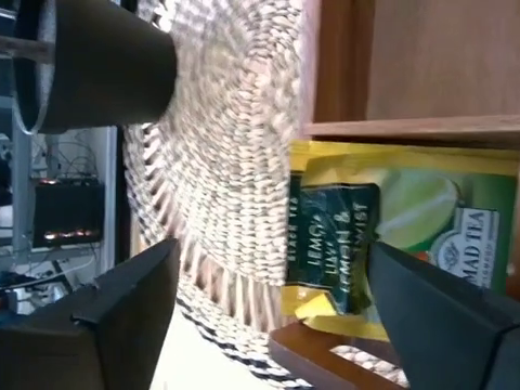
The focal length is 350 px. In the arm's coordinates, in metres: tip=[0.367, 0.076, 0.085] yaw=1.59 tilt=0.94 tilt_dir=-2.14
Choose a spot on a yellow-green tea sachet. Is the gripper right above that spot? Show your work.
Yellow-green tea sachet: pixel (365, 238)
Where the gripper would land: (317, 257)
Offset right in the image ≈ 0.014 m
Offset up in the image ≈ 0.007 m
Image right, in the arm's axes = (cos(yaw), sin(yaw)) = (cos(1.59), sin(1.59)) = (-0.019, 1.000)
Image up, in the arm's axes = (-sin(yaw), cos(yaw)) = (-1.000, -0.019)
Move = offset right × image right + offset up × image up = 0.014 × (-0.019, 1.000) + 0.007 × (-1.000, -0.019) = (-0.007, 0.014) m
Goal = tip + move = (0.367, 0.076) + (-0.007, 0.014) = (0.360, 0.090) m
Distance to move = √((-0.007)² + 0.014²) = 0.016 m
Lined up (within 0.02 m)? 0.016 < 0.02, so yes
